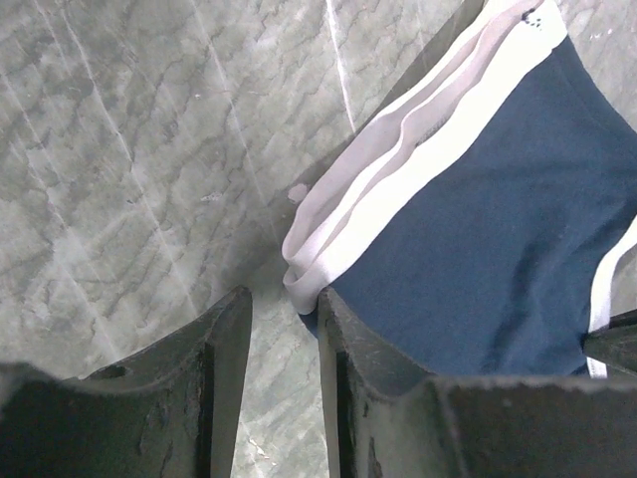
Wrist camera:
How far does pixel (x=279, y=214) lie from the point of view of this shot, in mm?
about 148 millimeters
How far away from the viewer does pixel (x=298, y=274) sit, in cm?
about 14.5 centimeters
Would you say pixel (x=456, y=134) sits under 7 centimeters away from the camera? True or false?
false
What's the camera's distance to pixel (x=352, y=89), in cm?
about 14.7 centimeters
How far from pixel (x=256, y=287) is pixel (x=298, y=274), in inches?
about 0.7 inches
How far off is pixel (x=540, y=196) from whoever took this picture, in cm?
about 18.8 centimeters
